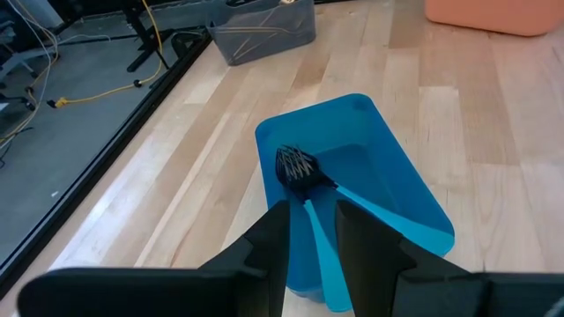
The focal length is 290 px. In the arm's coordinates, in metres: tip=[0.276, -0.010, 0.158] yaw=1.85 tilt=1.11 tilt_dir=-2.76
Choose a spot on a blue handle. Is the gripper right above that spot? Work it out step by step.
Blue handle: pixel (336, 291)
Where the gripper would land: (332, 298)
Offset right in the picture ≈ 0.003 m
Offset up in the picture ≈ 0.003 m
Picture right, in the arm's axes = (cos(yaw), sin(yaw)) = (cos(1.85), sin(1.85)) = (-0.276, 0.961)
Picture up, in the arm's axes = (-sin(yaw), cos(yaw)) = (-0.961, -0.276)
Move = offset right × picture right + offset up × picture up = 0.003 × (-0.276, 0.961) + 0.003 × (-0.961, -0.276) = (-0.004, 0.002) m
Goal = tip + move = (0.276, -0.010) + (-0.004, 0.002) = (0.272, -0.008) m
Distance to move = √((-0.004)² + 0.002²) = 0.004 m
Lined up (within 0.02 m)? 0.004 < 0.02, so yes
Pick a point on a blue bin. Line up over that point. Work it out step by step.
Blue bin: pixel (337, 129)
Where the gripper would land: (332, 298)
Offset right in the picture ≈ 0.026 m
Offset up in the picture ≈ 0.193 m
Picture right, in the arm's axes = (cos(yaw), sin(yaw)) = (cos(1.85), sin(1.85)) = (-0.276, 0.961)
Picture up, in the arm's axes = (-sin(yaw), cos(yaw)) = (-0.961, -0.276)
Move = offset right × picture right + offset up × picture up = 0.026 × (-0.276, 0.961) + 0.193 × (-0.961, -0.276) = (-0.193, -0.028) m
Goal = tip + move = (0.276, -0.010) + (-0.193, -0.028) = (0.083, -0.038) m
Distance to move = √((-0.193)² + (-0.028)²) = 0.195 m
Lined up already (within 0.02 m)? 0.195 ≥ 0.02, so no
